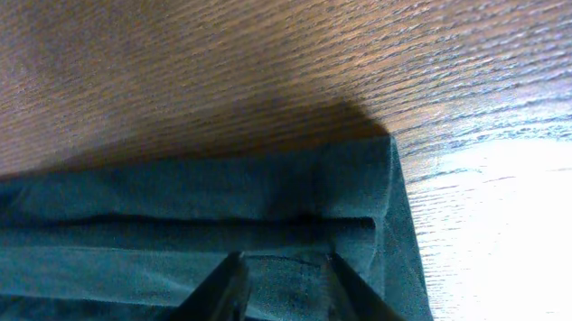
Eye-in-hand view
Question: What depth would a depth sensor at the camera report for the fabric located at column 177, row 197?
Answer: Approx. 0.118 meters.

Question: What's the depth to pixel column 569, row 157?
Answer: Approx. 0.090 meters.

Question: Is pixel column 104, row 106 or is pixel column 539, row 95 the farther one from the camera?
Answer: Pixel column 104, row 106.

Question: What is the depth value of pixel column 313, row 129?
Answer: Approx. 0.106 meters.

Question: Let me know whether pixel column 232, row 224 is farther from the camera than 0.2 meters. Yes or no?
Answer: No.

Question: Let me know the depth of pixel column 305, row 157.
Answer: Approx. 0.106 meters.

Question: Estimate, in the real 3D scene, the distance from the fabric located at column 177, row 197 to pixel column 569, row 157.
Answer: Approx. 0.134 meters.

